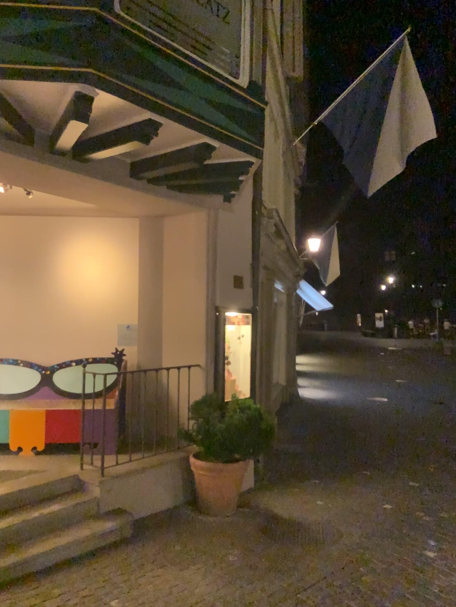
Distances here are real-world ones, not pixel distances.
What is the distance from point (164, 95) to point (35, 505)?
3140mm

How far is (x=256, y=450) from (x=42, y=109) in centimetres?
335

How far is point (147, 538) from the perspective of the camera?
13.0 ft

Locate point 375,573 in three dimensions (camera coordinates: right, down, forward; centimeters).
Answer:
(103, 193, 353)

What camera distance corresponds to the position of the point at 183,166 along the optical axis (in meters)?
4.16

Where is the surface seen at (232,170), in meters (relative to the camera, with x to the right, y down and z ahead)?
(0.05, -1.11, 4.44)

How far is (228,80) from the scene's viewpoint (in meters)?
3.92

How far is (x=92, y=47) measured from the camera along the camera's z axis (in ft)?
9.90

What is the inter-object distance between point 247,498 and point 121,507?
1234mm

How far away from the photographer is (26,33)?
2936 mm

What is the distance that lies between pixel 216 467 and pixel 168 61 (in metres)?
3.32

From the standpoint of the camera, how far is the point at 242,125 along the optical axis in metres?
4.12

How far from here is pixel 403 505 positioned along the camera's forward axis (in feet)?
15.9

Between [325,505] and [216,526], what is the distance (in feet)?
3.77

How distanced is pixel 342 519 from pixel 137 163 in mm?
3501

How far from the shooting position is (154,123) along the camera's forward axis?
3482 millimetres

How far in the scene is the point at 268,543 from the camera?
3.93 m

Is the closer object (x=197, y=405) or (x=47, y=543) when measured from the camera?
(x=47, y=543)

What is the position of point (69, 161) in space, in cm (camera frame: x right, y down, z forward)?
(-121, -104, 387)
